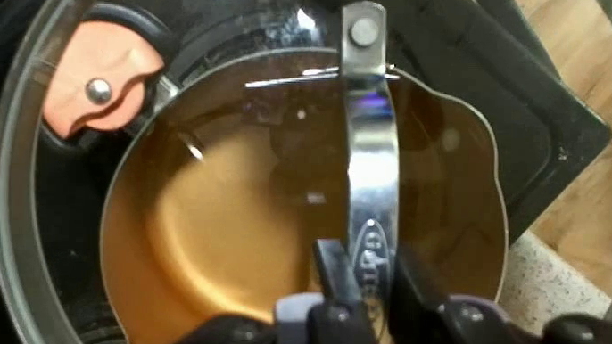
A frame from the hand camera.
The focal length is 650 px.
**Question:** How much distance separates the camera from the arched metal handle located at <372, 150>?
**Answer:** 15.9 cm.

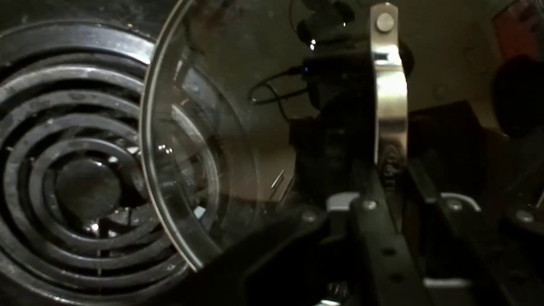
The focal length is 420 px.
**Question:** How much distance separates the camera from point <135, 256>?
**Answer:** 26.3 cm.

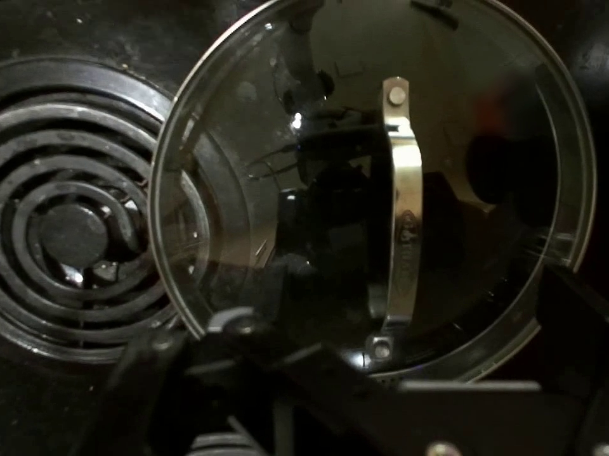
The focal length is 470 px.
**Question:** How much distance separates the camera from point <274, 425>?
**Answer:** 9.9 cm.

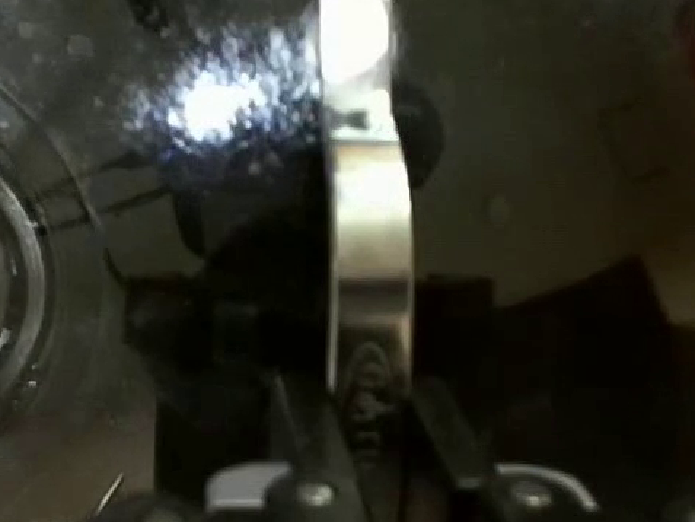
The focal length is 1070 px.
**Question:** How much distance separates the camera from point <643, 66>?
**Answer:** 23.6 cm.

